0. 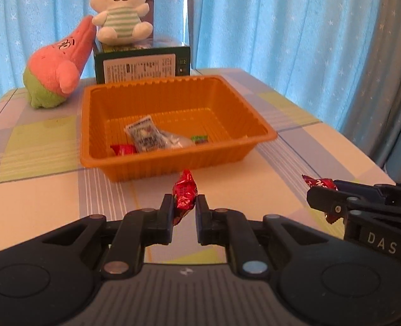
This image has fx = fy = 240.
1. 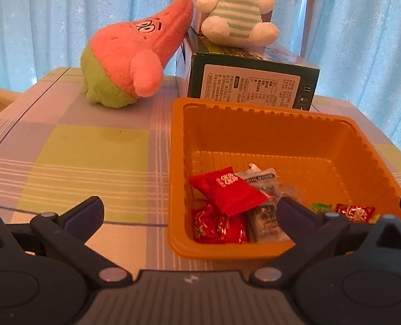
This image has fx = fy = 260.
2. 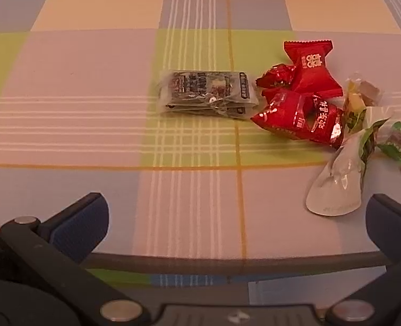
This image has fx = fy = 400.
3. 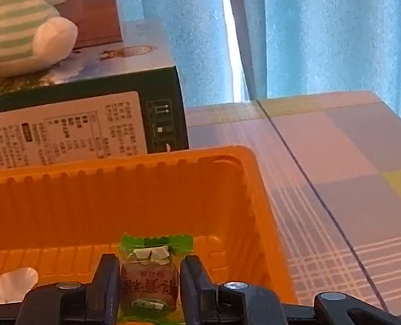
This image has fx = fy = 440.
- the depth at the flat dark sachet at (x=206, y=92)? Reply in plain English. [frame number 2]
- The z-distance from the camera to the flat dark sachet at (x=206, y=92) is 13.0 inches.
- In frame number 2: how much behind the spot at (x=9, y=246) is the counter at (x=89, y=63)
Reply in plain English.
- The extra depth of the counter at (x=89, y=63) over the spot at (x=9, y=246) is 11.4 inches.
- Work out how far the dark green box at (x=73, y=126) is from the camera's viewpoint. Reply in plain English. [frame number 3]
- The camera sees the dark green box at (x=73, y=126) at a depth of 14.8 inches.
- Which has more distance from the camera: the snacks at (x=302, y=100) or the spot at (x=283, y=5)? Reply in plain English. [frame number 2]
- Seen from the camera, of the spot at (x=283, y=5) and the snacks at (x=302, y=100) the further one is the spot at (x=283, y=5).
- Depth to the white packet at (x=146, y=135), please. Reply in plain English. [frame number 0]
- The white packet at (x=146, y=135) has a depth from the camera of 13.2 inches.
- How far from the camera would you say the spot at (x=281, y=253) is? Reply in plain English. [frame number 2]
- The spot at (x=281, y=253) lies at roughly 10.9 inches from the camera.
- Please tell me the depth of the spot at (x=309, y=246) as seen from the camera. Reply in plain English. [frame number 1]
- The camera sees the spot at (x=309, y=246) at a depth of 2.9 inches.
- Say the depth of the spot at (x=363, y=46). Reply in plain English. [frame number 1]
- The spot at (x=363, y=46) lies at roughly 23.4 inches from the camera.
